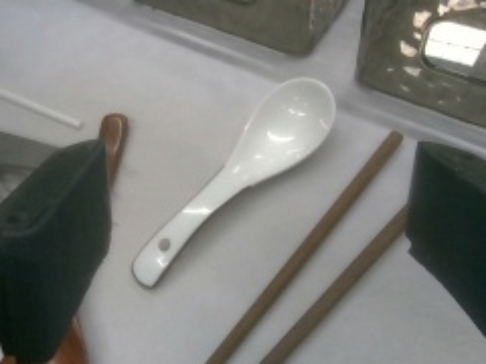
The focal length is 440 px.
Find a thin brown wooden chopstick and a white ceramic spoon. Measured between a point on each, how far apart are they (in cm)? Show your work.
Thin brown wooden chopstick: pixel (369, 170), depth ≈ 22.4 cm
White ceramic spoon: pixel (288, 126), depth ≈ 24.9 cm
Offset in the image plane ≈ 4.4 cm
Depth offset = 24.9 - 22.4 = 2.5 cm
Total distance = √(offset in the image plane² + depth offset²) = √(4.4² + 2.5²) = 5.1 cm
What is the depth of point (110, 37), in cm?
31.8
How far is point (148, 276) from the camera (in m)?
0.204
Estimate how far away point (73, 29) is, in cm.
32.8
